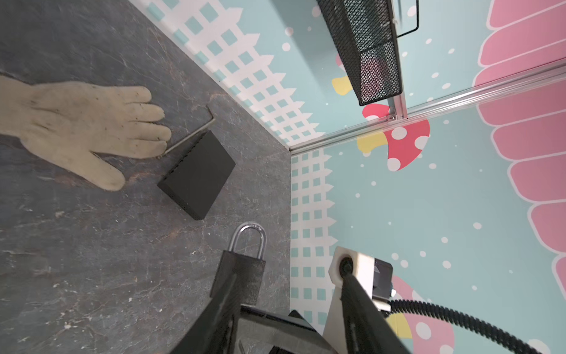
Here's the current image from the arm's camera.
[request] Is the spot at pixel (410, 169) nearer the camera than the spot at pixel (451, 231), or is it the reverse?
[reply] spot at pixel (451, 231)
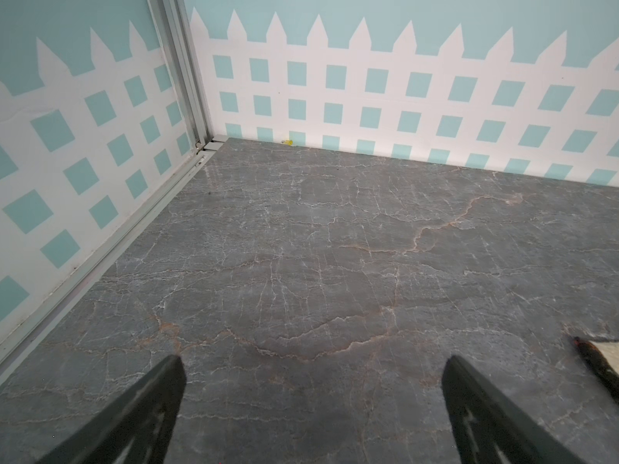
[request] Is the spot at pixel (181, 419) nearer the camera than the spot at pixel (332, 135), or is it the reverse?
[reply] spot at pixel (181, 419)
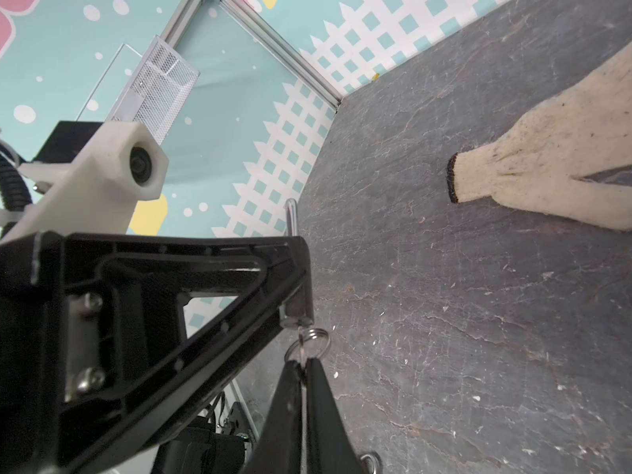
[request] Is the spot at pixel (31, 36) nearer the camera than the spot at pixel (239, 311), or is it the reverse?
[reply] spot at pixel (239, 311)
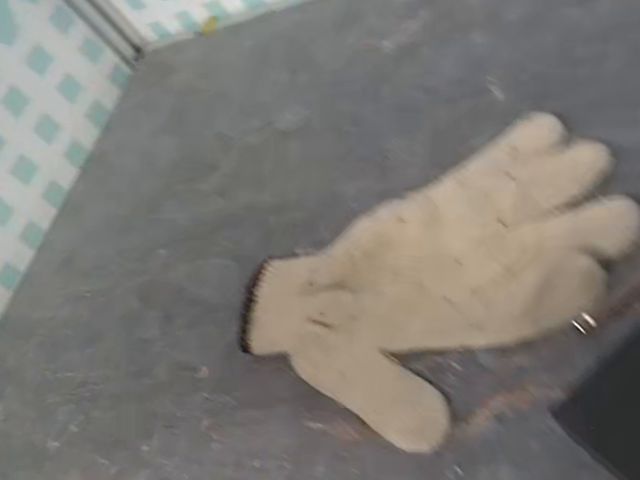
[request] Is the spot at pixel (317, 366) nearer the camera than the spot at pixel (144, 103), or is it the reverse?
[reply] spot at pixel (317, 366)
